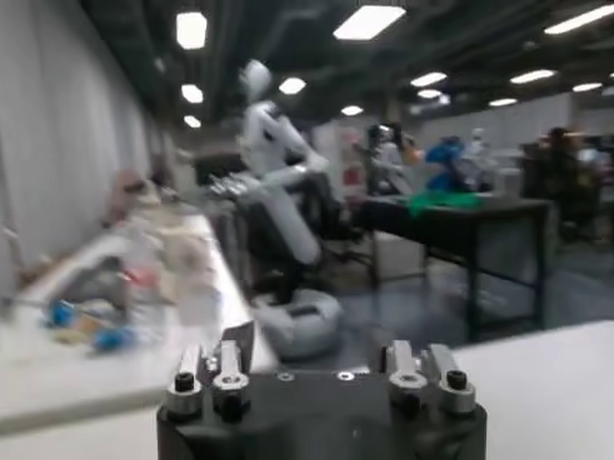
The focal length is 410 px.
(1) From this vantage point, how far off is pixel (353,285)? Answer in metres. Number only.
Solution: 3.59
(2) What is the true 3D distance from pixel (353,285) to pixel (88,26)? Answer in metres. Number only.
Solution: 4.73
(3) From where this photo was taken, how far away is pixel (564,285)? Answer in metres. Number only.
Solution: 3.28
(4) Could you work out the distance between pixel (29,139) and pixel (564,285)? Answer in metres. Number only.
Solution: 4.24
